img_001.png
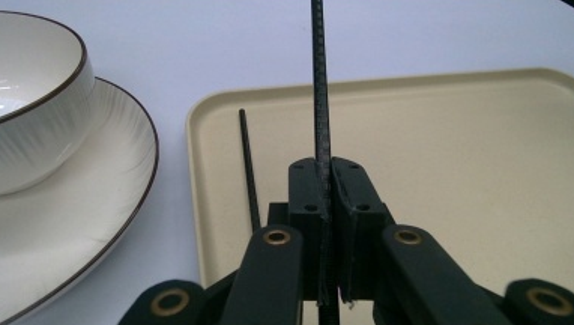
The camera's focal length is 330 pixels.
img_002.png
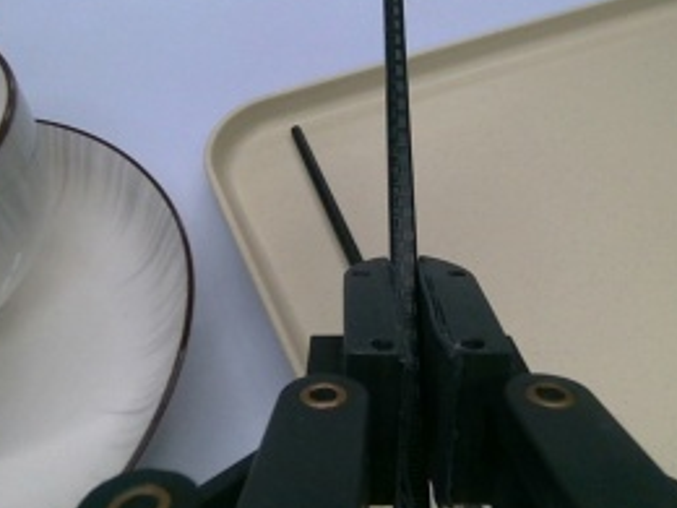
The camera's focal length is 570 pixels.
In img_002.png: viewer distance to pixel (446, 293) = 9.1 cm
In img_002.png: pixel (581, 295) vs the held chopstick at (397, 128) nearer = The held chopstick at (397, 128)
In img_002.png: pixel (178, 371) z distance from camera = 14.1 cm
